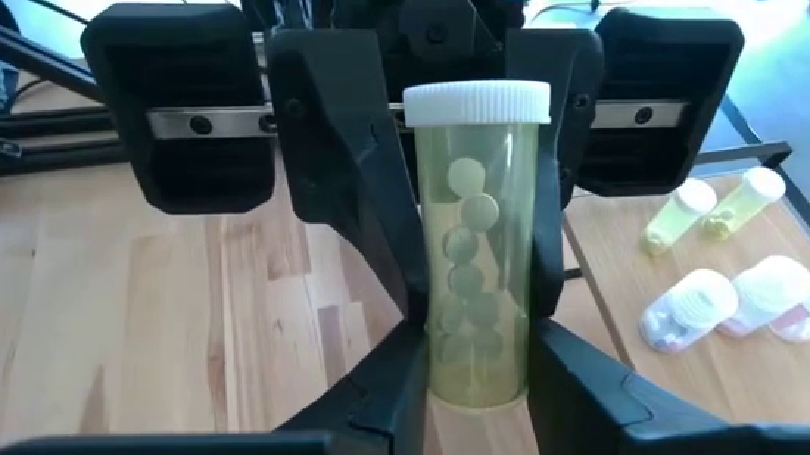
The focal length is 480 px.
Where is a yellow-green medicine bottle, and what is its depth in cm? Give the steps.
Location: (692, 200)
Opposite edges: (643, 250), (708, 185)
Size in pixels = sqrt((708 - 643)^2 + (250 - 185)^2) = 92 px
Physical size ≈ 6.5 cm
Distance = focal length * physical size / size in pixels = 480 * 6.5 / 92 = 33.9 cm
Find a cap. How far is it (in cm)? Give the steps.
Location: (502, 102)
Opposite edges: (404, 104), (549, 100)
Size in pixels = sqrt((549 - 404)^2 + (104 - 100)^2) = 145 px
Physical size ≈ 2.8 cm
Distance = focal length * physical size / size in pixels = 480 * 2.8 / 145 = 9.3 cm
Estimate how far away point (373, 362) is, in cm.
7.9
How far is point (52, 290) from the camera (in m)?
0.45
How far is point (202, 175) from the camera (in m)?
0.17
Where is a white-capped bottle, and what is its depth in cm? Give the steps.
Location: (770, 286)
Opposite edges: (744, 271), (774, 318)
Size in pixels = sqrt((774 - 744)^2 + (318 - 271)^2) = 56 px
Physical size ≈ 3.4 cm
Distance = focal length * physical size / size in pixels = 480 * 3.4 / 56 = 29.1 cm
